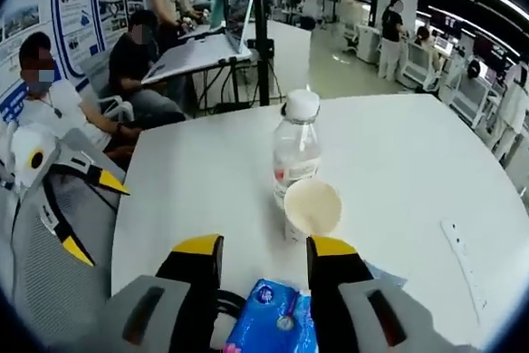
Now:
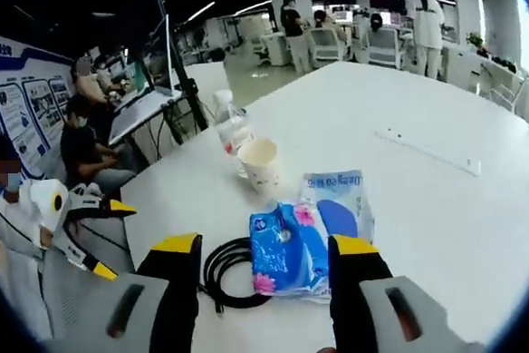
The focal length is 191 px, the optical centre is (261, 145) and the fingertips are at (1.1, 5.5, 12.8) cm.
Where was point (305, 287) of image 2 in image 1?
out of view
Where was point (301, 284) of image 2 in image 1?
out of view
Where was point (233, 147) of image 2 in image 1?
[285, 177]
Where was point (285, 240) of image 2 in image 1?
[282, 329]
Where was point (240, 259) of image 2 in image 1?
[224, 311]
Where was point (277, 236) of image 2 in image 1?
[277, 318]
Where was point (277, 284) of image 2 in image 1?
out of view
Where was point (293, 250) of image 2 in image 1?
[283, 342]
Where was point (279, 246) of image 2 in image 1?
[272, 330]
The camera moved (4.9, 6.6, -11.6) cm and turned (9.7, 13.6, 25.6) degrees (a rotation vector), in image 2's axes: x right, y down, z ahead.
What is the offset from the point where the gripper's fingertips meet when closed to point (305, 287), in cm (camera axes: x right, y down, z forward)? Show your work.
Same point in image 1: out of view, so can't triangulate
Depth by eye: about 15.1 cm
Right of the camera: about 4.4 cm
Down from the camera: about 14.3 cm
From the fingertips = (right, down, depth) - fingertips = (4.4, 14.3, 15.1) - (1.1, 5.5, 12.8) = (3.3, 8.8, 2.3) cm
Between the fingers? no
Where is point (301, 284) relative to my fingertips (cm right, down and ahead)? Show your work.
Same point in image 1: out of view, so can't triangulate
Depth by eye: about 16.0 cm
Right of the camera: about 4.1 cm
Down from the camera: about 14.6 cm
From the fingertips = (right, down, depth) - fingertips = (4.1, 14.6, 16.0) - (1.1, 5.5, 12.8) = (3.0, 9.1, 3.2) cm
Between the fingers? no
